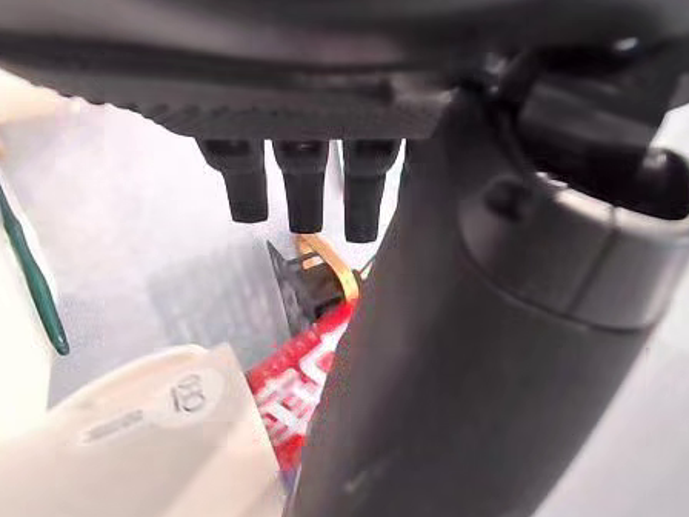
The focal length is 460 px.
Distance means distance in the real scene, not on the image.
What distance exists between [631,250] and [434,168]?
2.4 cm

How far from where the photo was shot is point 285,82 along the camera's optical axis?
0.05m

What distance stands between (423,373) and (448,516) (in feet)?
0.09

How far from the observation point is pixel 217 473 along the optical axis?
118mm

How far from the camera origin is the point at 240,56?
0.05 m

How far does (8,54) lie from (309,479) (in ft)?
0.27

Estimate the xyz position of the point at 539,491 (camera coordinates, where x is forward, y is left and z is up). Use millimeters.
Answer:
(69, -29, -34)

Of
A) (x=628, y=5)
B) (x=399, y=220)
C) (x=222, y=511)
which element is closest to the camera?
(x=628, y=5)

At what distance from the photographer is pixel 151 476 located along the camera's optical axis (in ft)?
0.39

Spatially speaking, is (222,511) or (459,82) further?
(222,511)

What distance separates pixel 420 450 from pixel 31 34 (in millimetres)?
71

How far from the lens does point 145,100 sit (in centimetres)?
5.8

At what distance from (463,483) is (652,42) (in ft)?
0.20

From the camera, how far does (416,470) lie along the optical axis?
71 millimetres

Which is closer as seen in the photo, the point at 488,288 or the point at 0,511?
the point at 488,288

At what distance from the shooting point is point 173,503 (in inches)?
4.49

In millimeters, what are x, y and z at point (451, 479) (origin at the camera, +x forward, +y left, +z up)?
(69, -16, -32)

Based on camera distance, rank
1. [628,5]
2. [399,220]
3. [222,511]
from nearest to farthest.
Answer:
[628,5]
[399,220]
[222,511]

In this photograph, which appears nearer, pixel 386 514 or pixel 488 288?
pixel 488 288

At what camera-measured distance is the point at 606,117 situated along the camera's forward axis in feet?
0.16

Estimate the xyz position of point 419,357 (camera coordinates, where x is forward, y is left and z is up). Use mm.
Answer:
(63, -10, -13)

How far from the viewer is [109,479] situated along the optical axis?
0.387 ft
